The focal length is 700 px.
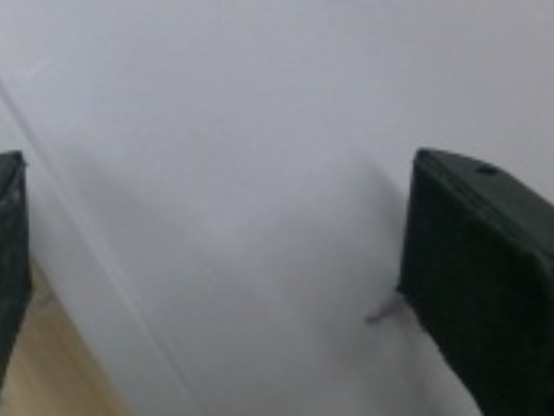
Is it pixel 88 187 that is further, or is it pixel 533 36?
pixel 533 36

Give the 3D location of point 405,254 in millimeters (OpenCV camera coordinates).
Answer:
(17, 6, 103)

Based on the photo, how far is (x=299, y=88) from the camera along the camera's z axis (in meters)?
0.113

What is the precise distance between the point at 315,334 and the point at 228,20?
0.166ft

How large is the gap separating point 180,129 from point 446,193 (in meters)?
0.037

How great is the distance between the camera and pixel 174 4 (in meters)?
0.108

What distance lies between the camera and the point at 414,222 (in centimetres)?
10.0

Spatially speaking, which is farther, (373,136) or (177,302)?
(373,136)

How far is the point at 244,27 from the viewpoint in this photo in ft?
0.370

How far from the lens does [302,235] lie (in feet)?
0.340

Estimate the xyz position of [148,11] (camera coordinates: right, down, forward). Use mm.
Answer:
(-20, -31, 106)

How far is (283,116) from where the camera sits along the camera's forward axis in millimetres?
110

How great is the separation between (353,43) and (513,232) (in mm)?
52

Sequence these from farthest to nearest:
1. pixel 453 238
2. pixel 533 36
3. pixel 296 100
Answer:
pixel 533 36
pixel 296 100
pixel 453 238

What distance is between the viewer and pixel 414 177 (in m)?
0.098

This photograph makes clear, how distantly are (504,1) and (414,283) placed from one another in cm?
6.8

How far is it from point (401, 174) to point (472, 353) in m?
0.036

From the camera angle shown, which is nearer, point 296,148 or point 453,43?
point 296,148

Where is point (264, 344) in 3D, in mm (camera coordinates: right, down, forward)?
(-2, 19, 98)

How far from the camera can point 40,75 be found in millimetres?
94

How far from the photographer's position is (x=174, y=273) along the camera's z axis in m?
0.095

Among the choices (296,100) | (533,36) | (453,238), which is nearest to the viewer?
(453,238)

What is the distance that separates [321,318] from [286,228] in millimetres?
13
